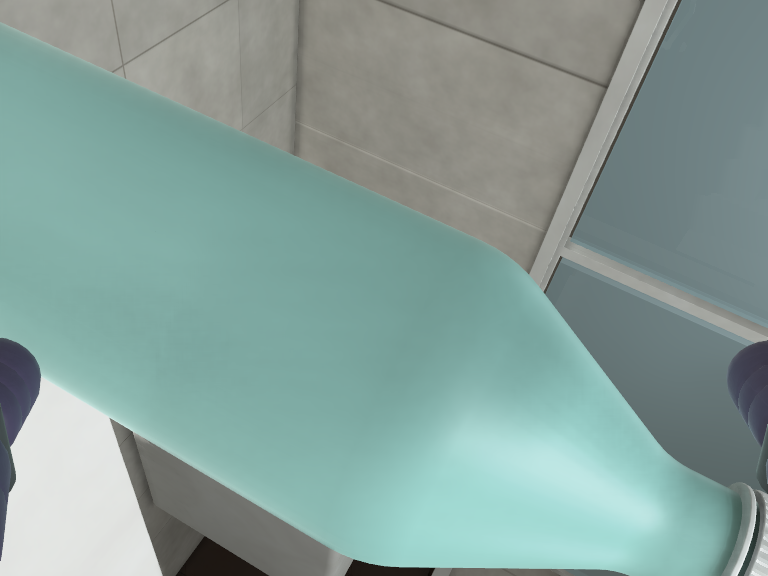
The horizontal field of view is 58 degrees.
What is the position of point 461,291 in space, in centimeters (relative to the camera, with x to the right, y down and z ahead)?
(1.8, 0.1, 16.6)

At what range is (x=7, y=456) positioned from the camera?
10.7 centimetres

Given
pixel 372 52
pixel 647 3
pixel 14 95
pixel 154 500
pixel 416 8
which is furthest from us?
pixel 154 500

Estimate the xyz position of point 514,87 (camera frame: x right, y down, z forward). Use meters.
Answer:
(0.385, -0.591, 2.061)

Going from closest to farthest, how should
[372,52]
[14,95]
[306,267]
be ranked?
[306,267]
[14,95]
[372,52]

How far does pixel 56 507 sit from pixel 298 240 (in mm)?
412

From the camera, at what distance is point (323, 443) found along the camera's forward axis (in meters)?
0.159

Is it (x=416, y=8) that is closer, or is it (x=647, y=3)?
(x=647, y=3)

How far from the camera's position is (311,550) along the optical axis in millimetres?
2363

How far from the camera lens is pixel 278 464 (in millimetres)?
166

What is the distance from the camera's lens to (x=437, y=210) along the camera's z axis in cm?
252.2

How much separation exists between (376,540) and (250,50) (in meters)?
2.117

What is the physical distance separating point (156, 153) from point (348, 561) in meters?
2.769

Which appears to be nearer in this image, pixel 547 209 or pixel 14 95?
pixel 14 95

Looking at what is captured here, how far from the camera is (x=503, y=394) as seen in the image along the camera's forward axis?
160 millimetres

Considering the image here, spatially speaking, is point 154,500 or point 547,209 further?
point 154,500

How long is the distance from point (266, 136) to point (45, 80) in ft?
7.537

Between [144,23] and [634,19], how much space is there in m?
1.209

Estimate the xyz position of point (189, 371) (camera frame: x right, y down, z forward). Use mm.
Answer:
(-47, 20, 168)

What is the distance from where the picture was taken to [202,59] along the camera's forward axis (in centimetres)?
190.3

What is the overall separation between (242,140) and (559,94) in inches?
77.05

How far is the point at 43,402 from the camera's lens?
1.375 feet

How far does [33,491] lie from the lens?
452 mm
